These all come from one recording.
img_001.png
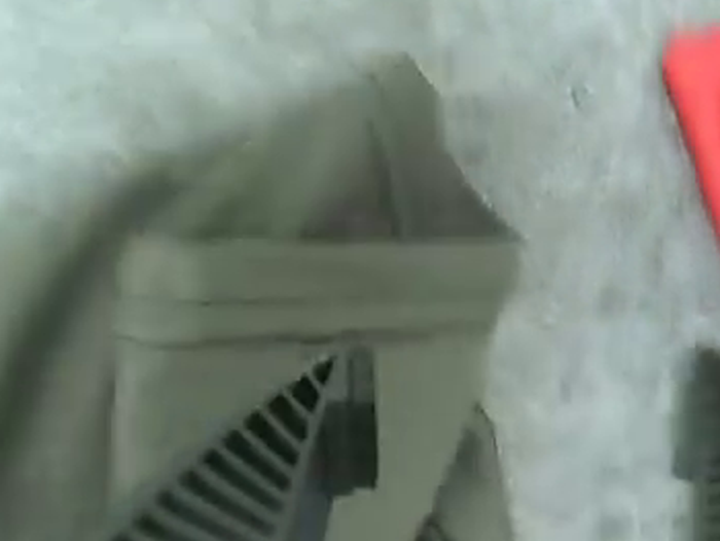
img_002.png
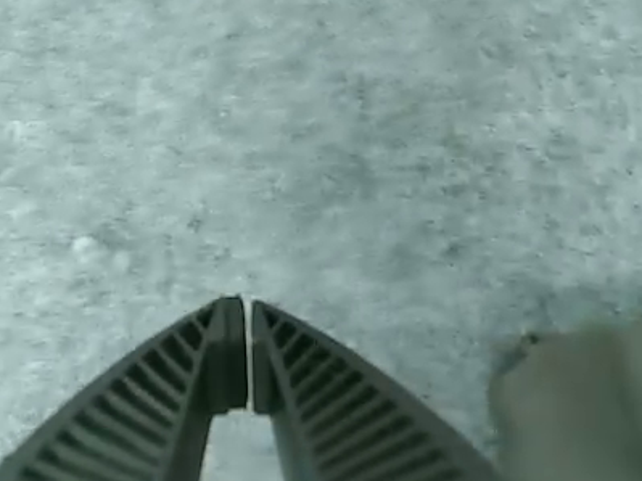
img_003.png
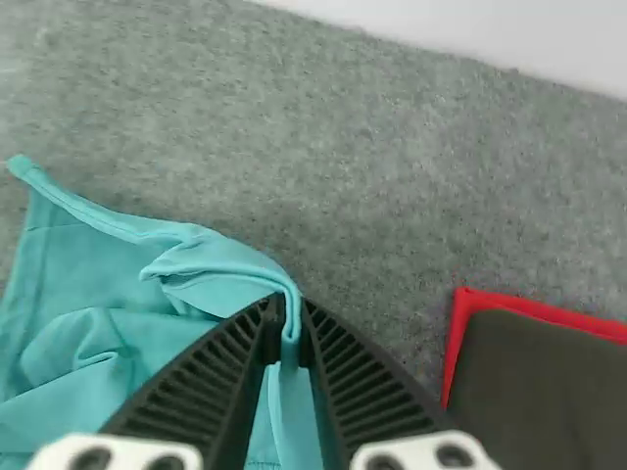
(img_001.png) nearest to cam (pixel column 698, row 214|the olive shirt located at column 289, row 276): olive shirt located at column 289, row 276
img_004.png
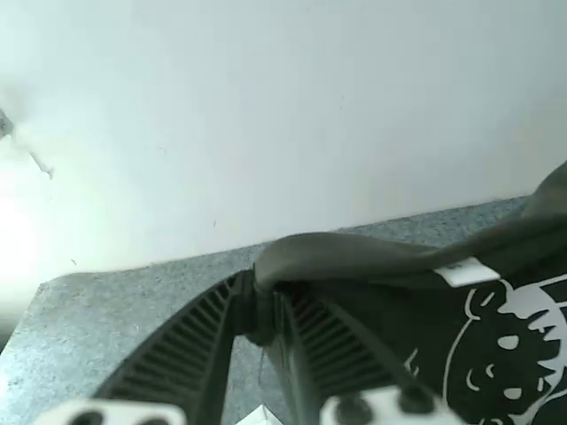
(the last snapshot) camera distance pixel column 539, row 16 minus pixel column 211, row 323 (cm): 30
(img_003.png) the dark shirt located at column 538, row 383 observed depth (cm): 27
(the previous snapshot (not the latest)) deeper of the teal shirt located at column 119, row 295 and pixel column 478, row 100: pixel column 478, row 100
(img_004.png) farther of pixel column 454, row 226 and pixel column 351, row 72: pixel column 454, row 226
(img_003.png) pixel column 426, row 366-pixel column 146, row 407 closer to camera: pixel column 146, row 407
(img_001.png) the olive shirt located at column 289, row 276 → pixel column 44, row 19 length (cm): 10
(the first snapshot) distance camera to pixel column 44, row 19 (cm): 22
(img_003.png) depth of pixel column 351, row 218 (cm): 34
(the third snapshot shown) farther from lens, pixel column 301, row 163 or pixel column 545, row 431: pixel column 301, row 163
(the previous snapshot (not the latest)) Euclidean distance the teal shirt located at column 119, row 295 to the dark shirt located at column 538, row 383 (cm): 28
